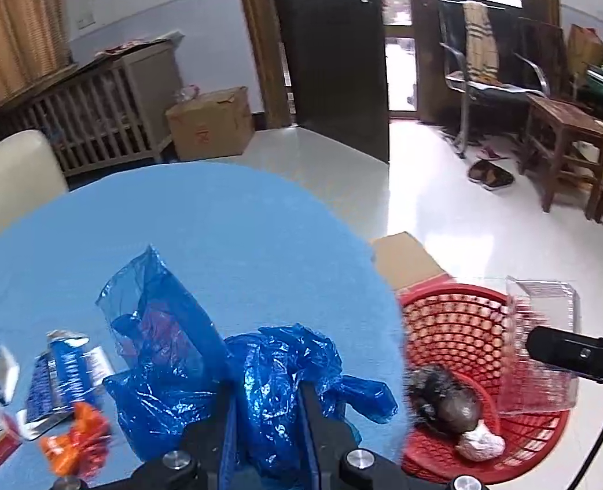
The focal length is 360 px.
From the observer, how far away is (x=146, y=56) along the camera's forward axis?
1.837 m

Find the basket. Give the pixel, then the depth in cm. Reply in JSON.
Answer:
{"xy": [453, 321], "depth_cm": 42.3}

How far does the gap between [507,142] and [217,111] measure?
6.402 feet

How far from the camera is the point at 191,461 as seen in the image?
2.55 inches

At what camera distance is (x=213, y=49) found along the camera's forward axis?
2.214m

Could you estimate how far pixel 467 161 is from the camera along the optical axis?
1.924 metres

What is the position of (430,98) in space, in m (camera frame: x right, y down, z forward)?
(0.952, -1.093, 2.325)

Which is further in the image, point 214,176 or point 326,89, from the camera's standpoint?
point 326,89

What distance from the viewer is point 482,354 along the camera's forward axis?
421mm

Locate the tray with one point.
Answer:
[525, 379]

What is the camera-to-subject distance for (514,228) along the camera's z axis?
1403 mm

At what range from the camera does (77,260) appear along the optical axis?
0.459 meters

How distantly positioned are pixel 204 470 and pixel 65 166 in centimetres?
267.0

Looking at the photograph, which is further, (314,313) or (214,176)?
(214,176)

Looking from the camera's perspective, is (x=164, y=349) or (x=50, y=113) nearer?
(x=164, y=349)

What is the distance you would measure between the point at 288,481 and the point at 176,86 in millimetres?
2620

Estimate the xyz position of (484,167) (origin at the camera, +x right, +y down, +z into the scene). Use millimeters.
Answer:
(1010, -458, 1757)

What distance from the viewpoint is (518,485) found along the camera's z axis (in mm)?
593

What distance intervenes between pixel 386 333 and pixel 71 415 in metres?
0.307
